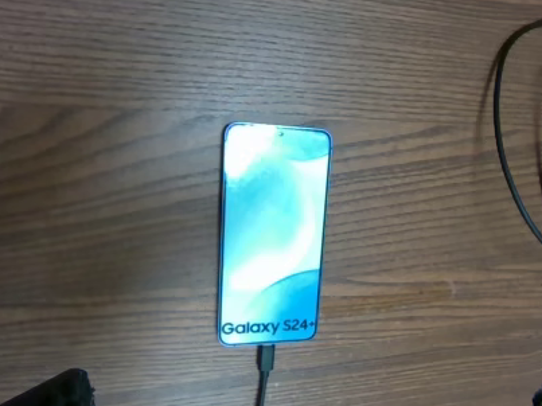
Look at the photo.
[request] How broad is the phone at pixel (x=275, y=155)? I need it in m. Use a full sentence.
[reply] Side to side, the width of the phone at pixel (x=275, y=155) is about 0.074 m.
